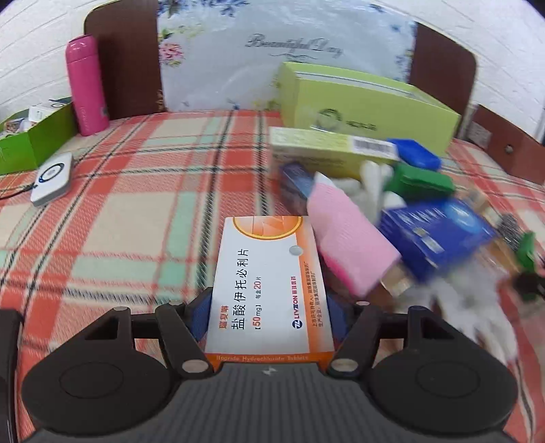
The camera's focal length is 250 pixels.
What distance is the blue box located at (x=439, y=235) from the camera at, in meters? 0.14 meters
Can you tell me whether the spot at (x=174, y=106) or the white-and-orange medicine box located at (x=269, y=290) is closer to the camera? the white-and-orange medicine box located at (x=269, y=290)
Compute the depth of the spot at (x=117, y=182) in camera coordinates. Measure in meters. 0.24 meters
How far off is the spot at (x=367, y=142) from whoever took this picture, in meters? 0.21 meters
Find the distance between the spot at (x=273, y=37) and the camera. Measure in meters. 0.34 meters
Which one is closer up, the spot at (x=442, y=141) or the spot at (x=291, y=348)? the spot at (x=291, y=348)
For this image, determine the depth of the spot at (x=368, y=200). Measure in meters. 0.18 meters
